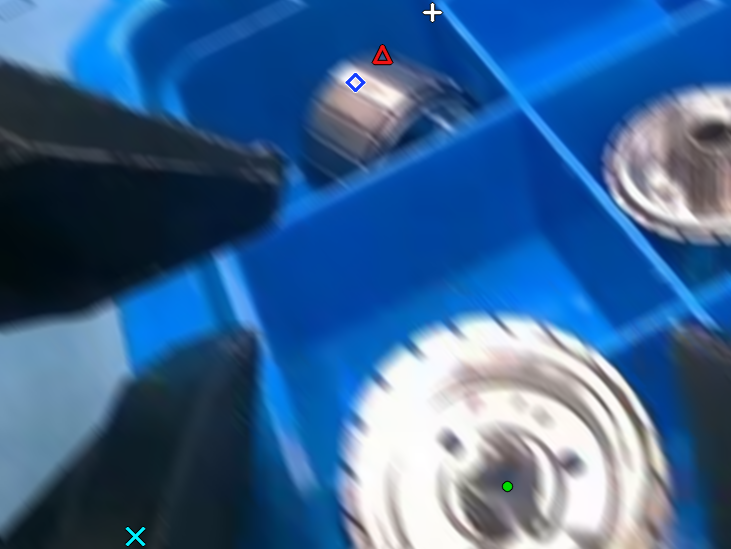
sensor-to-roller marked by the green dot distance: 11cm
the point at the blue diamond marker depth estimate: 18cm
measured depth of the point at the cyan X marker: 7cm
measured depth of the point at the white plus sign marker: 18cm
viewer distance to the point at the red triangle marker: 18cm
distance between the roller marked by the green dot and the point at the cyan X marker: 6cm
